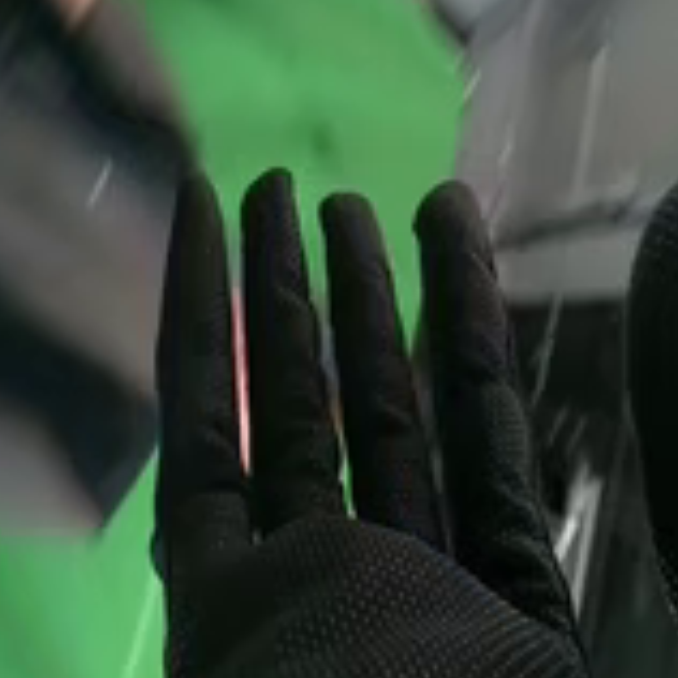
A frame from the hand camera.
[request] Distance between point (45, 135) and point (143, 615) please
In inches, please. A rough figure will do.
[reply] approx. 31 in
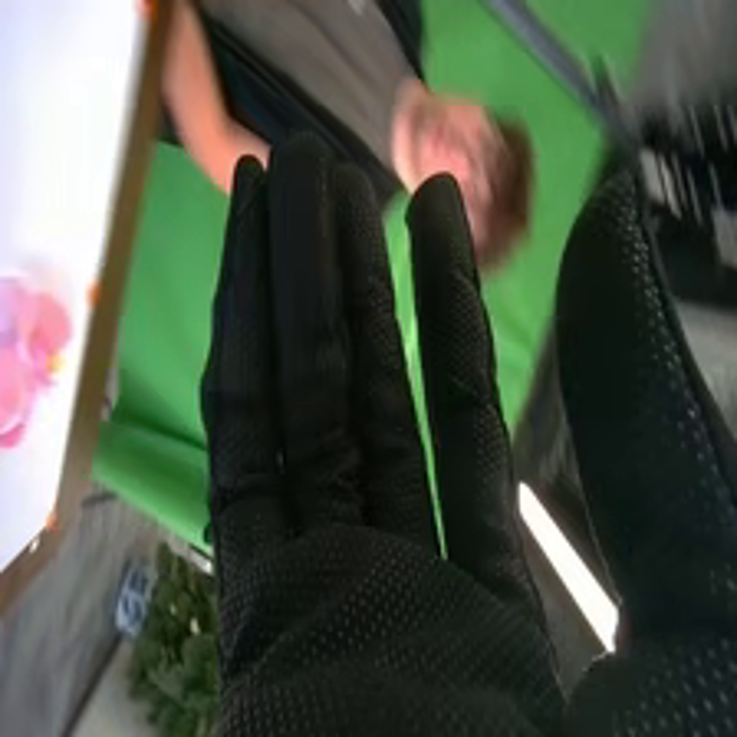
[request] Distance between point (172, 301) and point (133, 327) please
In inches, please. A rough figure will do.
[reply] approx. 6 in
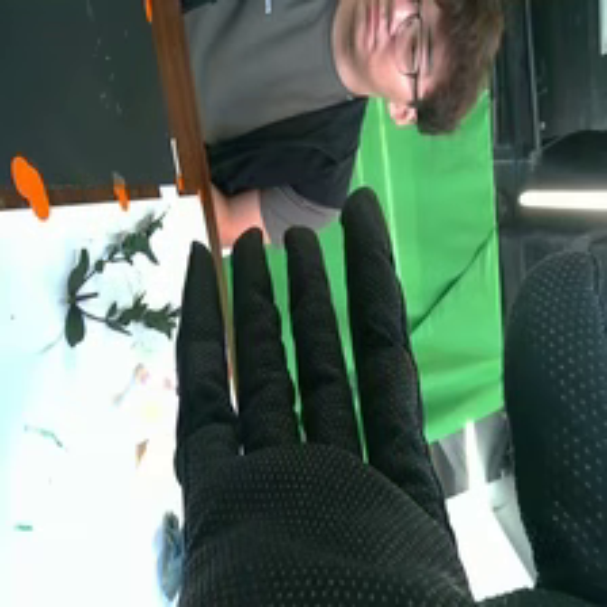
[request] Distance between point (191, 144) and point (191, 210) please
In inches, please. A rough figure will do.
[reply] approx. 3 in
